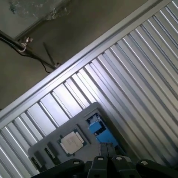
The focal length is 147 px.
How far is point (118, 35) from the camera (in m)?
0.36
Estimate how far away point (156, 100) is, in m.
0.36
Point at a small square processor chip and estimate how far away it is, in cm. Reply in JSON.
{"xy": [72, 141], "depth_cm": 33.0}
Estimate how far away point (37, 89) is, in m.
0.36
